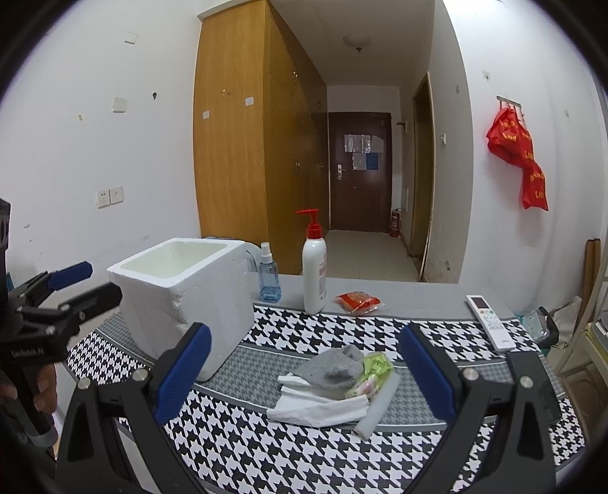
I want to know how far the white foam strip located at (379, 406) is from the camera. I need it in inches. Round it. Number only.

9

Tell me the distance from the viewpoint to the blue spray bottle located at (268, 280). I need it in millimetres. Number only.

479

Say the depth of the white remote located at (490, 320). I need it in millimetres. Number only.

330

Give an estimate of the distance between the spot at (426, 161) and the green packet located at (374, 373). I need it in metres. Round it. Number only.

2.67

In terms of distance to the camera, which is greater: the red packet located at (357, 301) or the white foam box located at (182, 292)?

red packet

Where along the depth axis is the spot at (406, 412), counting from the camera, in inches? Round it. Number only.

9

